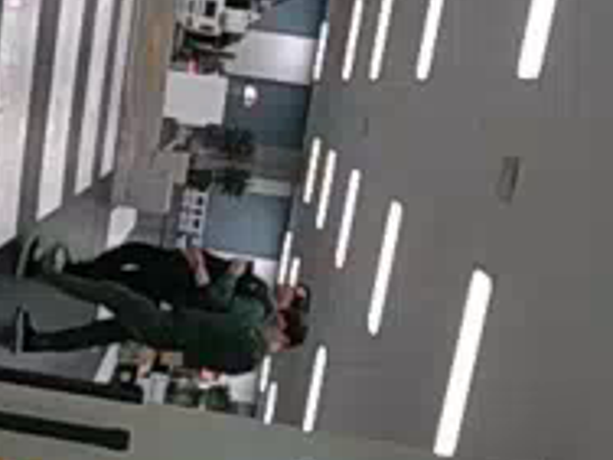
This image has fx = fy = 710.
Is the spot at pixel column 53, row 181 at less than 10m from the camera?
Answer:
yep
What depth does the camera see the spot at pixel column 392, row 389 at in metres? Roughly is fine.
Answer:
Depth: 6.0m.
How far would I have to move to get from the spot at pixel column 53, row 181 to the spot at pixel column 125, row 86 in a straight line in metres? Roughly is fine.
Answer:
About 2.4m.
camera to the spot at pixel column 405, row 380 distance pls
In metres, please. Roughly is fine.
Answer:
I'd say 5.7m.
Nearer to camera: the spot at pixel column 60, row 321, or the spot at pixel column 210, row 429?
Answer:
the spot at pixel column 210, row 429
